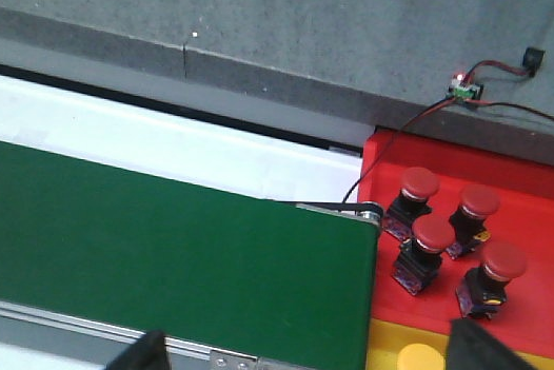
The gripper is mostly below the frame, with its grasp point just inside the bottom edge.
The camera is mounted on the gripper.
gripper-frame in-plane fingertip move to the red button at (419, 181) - Right: 4.3 inches; down: 2.5 inches
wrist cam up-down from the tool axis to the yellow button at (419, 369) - Down: 6.0 inches
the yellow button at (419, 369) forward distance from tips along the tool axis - 8.1 inches
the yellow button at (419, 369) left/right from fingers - Right: 3.1 inches
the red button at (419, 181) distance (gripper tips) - 15.5 inches
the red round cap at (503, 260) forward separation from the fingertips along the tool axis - 11.9 inches
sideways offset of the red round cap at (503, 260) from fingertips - Right: 6.7 inches
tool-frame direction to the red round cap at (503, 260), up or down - Down
